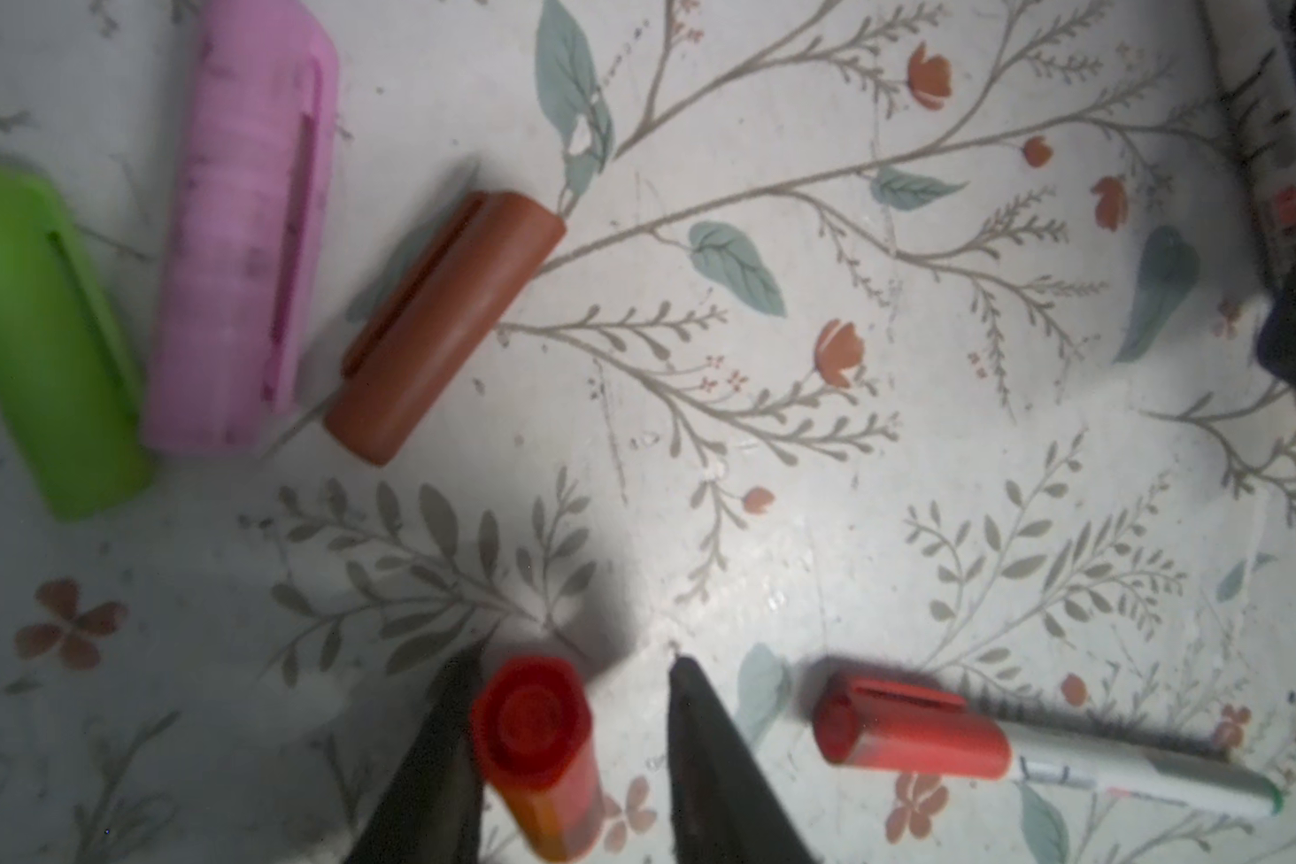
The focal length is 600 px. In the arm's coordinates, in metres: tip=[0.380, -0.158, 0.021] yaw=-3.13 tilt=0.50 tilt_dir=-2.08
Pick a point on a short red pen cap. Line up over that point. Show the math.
Short red pen cap: pixel (536, 730)
Spot straight below the gripper: (554, 669)
Gap right in the picture ≈ -0.008 m
Gap up in the picture ≈ 0.004 m
Picture right, in the arm's axes = (cos(yaw), sin(yaw)) = (cos(-3.13), sin(-3.13)) = (-1.000, -0.012)
Picture up, in the arm's axes = (-sin(yaw), cos(yaw)) = (0.012, -1.000)
Move = gap right × picture right + gap up × picture up = -0.008 × (-1.000, -0.012) + 0.004 × (0.012, -1.000) = (0.008, -0.004) m
New position = tip + move = (0.380, -0.158) + (0.008, -0.004) = (0.388, -0.162) m
Length of the move = √(0.008² + (-0.004)²) = 0.009 m
Already lined up (within 0.02 m)? 0.009 < 0.02, so yes
